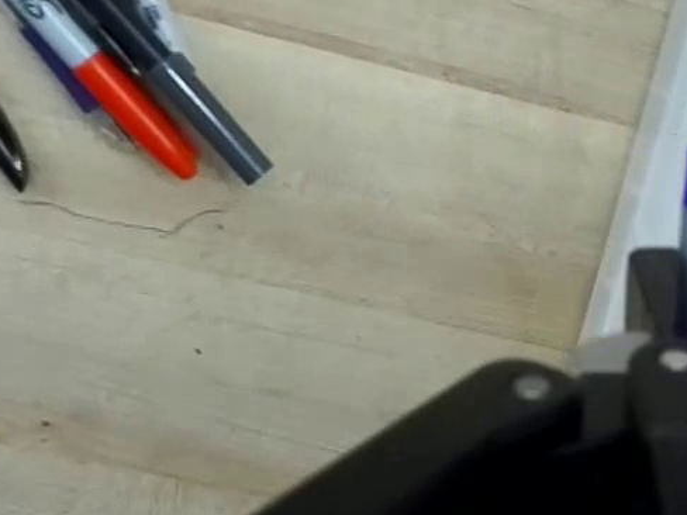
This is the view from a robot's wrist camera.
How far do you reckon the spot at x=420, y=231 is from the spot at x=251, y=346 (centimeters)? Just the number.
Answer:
8
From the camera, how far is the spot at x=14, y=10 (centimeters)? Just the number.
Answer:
35
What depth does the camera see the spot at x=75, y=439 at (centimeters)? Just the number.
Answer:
43
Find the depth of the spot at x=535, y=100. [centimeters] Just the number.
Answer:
36
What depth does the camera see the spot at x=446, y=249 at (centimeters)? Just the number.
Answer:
39
